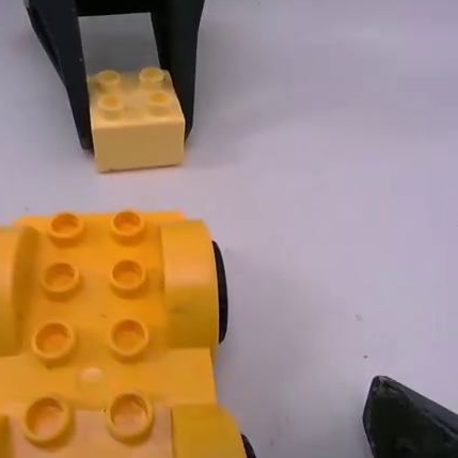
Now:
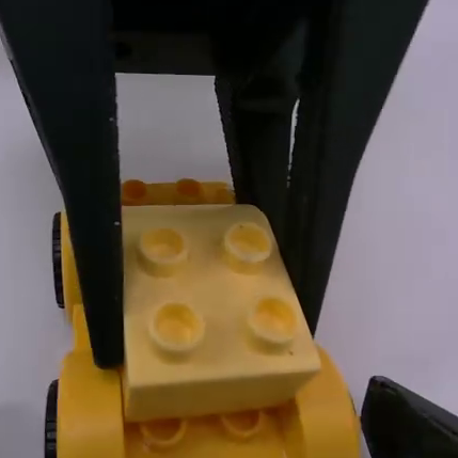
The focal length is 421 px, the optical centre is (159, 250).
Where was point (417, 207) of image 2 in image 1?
[386, 154]
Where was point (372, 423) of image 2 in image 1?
on the gripper
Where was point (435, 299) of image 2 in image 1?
[402, 236]
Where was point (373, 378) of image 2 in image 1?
on the gripper
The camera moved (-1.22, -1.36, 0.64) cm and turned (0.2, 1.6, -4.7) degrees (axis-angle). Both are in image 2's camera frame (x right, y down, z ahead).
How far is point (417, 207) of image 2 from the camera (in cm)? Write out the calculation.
Match in image 1: (386, 154)
Lens distortion: small
Without the rotation = (386, 154) rotated by (-0.2, -1.6, 4.7) degrees = (378, 175)
Disparity in x = 378 - 417 = -39 px
Pixels from centre = 378 - 159 = 219 px
Depth = (focal length * move right - pixels from centre * move ahead) / disparity = (421 * (-1.22) - 219 * 0.64) / (-39) = (-513.62 - 140.16) / (-39) = -653.78 / (-39) = 16.8 cm
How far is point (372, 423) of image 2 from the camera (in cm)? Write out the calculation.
Match in image 1: it moves with the camera, so can't triangulate
Estimated depth ≈ 9.1 cm
